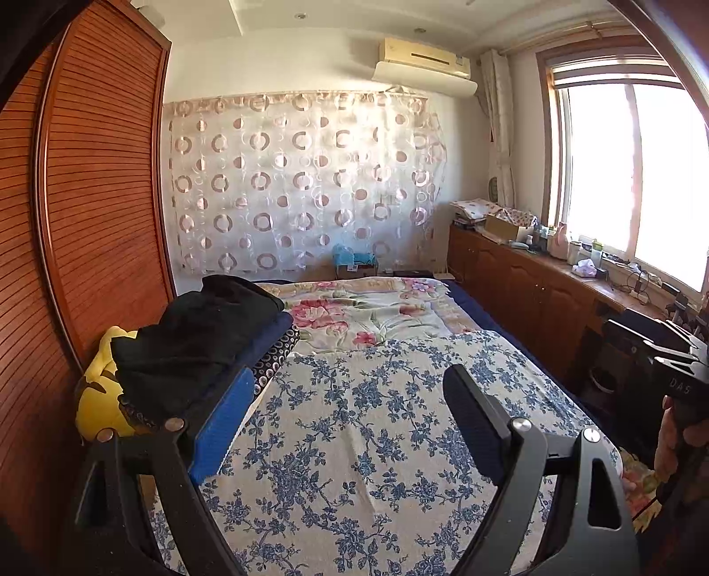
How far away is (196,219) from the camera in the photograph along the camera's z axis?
73.32 inches

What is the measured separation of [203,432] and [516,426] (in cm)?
9.9

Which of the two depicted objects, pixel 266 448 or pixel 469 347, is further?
pixel 469 347

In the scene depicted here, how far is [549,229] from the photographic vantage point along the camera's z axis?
151.9cm

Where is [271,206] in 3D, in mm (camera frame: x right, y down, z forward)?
(-595, -689, 1945)

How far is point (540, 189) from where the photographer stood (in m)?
1.59

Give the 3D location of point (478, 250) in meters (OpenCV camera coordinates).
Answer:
(1.004, -0.359, 1.925)

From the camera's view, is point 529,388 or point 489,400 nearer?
point 489,400

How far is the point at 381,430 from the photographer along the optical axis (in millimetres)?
351

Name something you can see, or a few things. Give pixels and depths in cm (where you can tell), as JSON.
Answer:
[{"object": "wooden wardrobe", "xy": [89, 222]}, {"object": "yellow plush toy", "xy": [99, 399]}, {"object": "pink-flowered blanket", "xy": [367, 310], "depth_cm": 125.3}, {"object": "cluttered wooden cabinet", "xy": [532, 283], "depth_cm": 140.7}, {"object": "blue-flowered sheet", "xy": [376, 421], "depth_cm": 36.8}]

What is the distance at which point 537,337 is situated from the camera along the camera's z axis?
1.38 m

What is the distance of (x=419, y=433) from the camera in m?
0.34

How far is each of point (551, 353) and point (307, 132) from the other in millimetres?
2246

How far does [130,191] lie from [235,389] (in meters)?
1.07

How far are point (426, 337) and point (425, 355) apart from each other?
1.855ft

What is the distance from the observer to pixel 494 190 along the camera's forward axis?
6.649 feet

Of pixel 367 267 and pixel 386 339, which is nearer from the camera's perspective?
pixel 386 339

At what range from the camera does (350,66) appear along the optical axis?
159.4 cm
